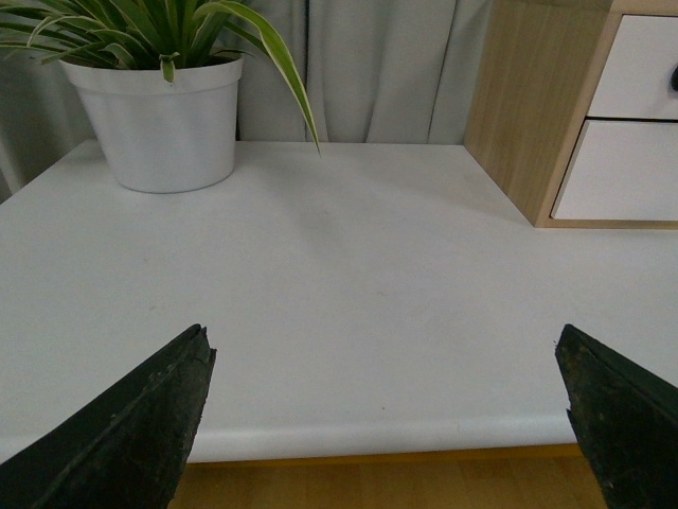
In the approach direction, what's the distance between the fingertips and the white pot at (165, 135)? 35.2 centimeters
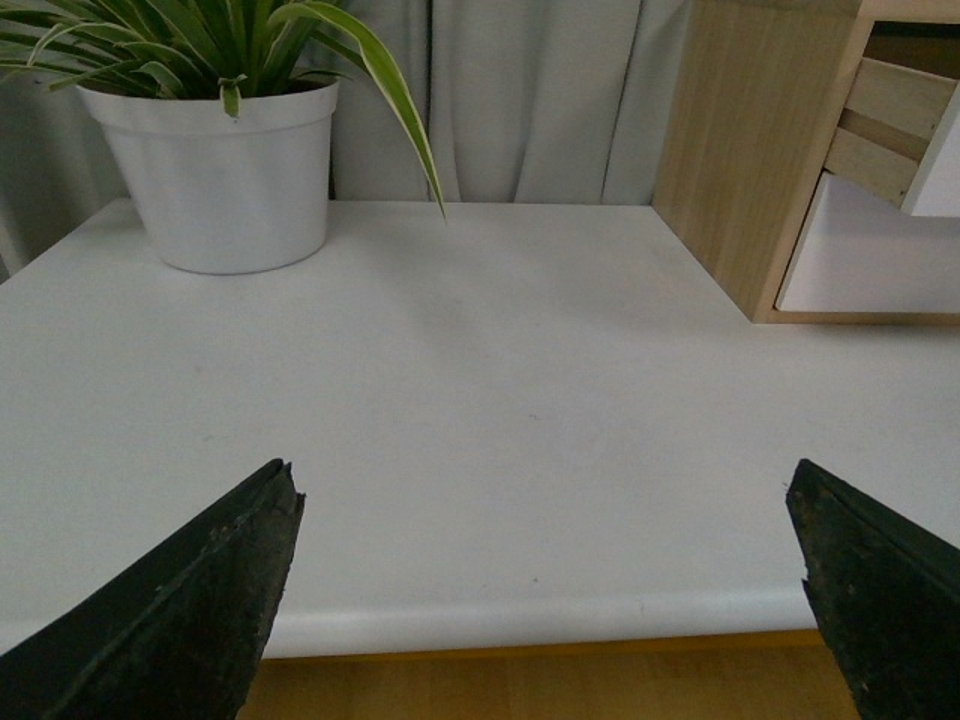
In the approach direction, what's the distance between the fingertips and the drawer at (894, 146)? 25.8 centimeters
